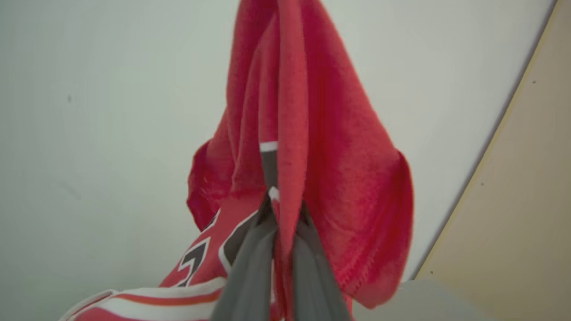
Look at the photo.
The point at <157, 155> has a depth from the camera of 16.8 inches.
The estimated depth of the point at <110, 123> from the camera is 15.0 inches.
The estimated distance from the point at <48, 60> to the point at <55, 9> is 2.9 inches.
The distance of the point at <185, 26> from the point at <91, 199> is about 13.9 inches.
The camera sees the point at <48, 60> at a depth of 12.9 inches.
Measured from the camera, the point at <185, 26> is 15.3 inches away.
